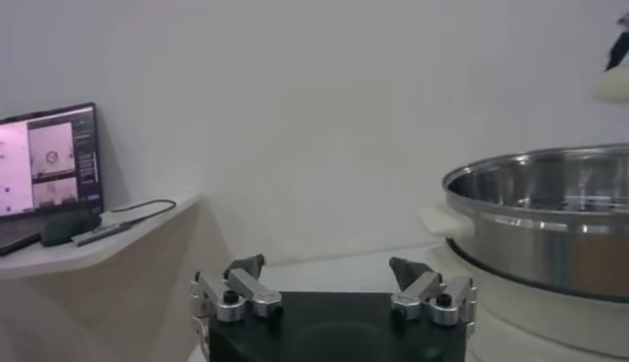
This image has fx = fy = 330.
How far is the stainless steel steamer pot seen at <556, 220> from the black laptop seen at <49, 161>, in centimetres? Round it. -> 97
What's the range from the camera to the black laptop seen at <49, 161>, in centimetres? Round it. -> 76
